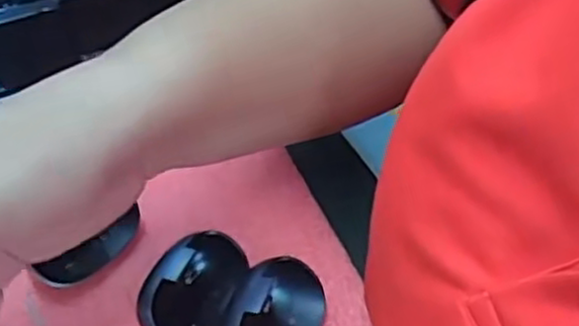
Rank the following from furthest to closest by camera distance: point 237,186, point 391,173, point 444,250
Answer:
point 237,186
point 391,173
point 444,250

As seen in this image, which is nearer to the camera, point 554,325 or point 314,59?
point 554,325

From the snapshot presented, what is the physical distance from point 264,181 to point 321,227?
0.129 ft

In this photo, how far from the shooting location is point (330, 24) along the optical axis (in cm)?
31.8

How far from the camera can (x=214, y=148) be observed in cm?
29.8

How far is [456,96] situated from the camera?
0.747 ft

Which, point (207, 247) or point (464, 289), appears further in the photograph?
point (207, 247)

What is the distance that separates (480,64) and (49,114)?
0.136 meters

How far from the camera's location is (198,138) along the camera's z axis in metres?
0.283

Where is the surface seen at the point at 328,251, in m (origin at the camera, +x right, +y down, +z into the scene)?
(0.019, 0.043, 0.359)

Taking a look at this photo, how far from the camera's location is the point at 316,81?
0.319 metres

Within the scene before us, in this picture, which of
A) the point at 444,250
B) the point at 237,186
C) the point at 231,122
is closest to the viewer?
the point at 444,250

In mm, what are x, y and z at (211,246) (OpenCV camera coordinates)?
(-35, 38, 334)

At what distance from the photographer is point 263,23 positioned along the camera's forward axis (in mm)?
304

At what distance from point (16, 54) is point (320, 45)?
0.519ft

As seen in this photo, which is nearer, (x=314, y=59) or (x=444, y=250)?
(x=444, y=250)

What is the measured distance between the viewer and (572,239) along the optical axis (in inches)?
7.85

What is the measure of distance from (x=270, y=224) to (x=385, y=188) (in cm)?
11.5

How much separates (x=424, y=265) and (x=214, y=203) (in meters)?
0.156

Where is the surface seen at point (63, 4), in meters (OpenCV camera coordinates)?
(-0.113, -0.079, 0.373)

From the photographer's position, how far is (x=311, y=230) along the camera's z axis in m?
0.368

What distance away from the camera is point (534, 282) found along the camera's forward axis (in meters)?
0.205

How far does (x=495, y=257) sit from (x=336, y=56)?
0.445 feet
